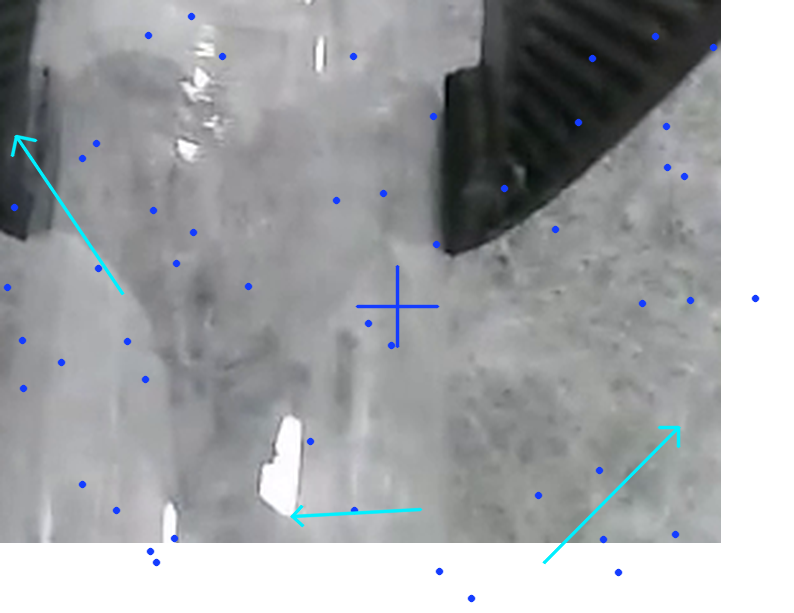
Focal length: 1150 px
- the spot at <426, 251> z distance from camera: 13 cm
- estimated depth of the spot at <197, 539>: 11 cm
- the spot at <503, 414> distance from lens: 13 cm
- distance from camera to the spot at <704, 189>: 14 cm
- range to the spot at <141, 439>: 11 cm
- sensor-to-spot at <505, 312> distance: 13 cm
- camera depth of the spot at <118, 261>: 12 cm
